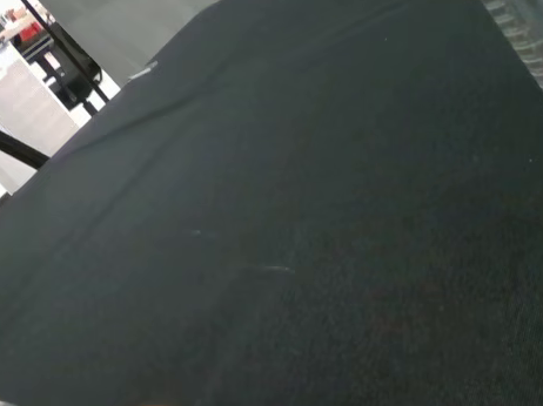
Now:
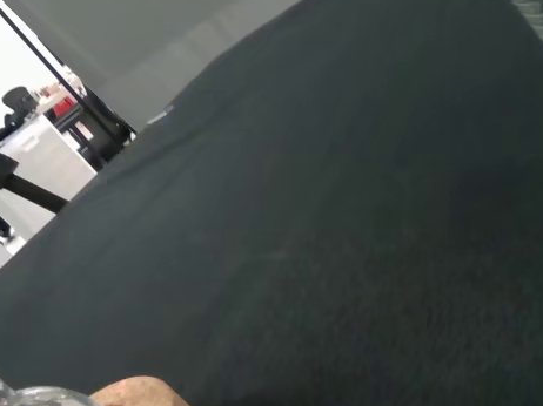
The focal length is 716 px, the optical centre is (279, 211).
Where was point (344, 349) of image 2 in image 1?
[356, 385]
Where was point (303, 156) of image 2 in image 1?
[303, 155]
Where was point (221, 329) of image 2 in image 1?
[227, 340]
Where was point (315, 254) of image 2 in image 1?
[321, 272]
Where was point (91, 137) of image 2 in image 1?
[58, 67]
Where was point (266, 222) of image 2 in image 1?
[267, 225]
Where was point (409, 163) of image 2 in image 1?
[415, 186]
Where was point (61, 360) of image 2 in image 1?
[58, 346]
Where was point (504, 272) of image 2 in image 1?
[515, 330]
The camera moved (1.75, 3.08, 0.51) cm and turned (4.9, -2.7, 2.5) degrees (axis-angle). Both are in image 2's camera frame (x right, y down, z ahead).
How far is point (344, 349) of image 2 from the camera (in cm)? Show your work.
Same point in image 1: (356, 385)
Lens distortion: small
Corrected for the turn = (356, 385) rotated by (-4.9, 2.7, -2.5) degrees = (402, 448)
Disparity in y = 448 − 349 = 99 px
Pixels from centre = 448 − 211 = 237 px
Depth = (focal length × move down − pixels from centre × move ahead) ÷ disparity = (716 × 3.08 − 237 × 0.51) ÷ 99 = (2205.28 − 120.87) ÷ 99 = 2084.41 ÷ 99 = 21.1 cm
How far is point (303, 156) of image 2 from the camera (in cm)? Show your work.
Same point in image 1: (303, 155)
Lens distortion: small
Corrected for the turn = (303, 155) rotated by (-4.9, 2.7, -2.5) degrees = (336, 215)
Disparity in y = 215 − 156 = 59 px
Pixels from centre = 215 − 211 = 4 px
Depth = (focal length × move down − pixels from centre × move ahead) ÷ disparity = (716 × 3.08 − 4 × 0.51) ÷ 59 = (2205.28 − 2.04) ÷ 59 = 2203.24 ÷ 59 = 37.3 cm
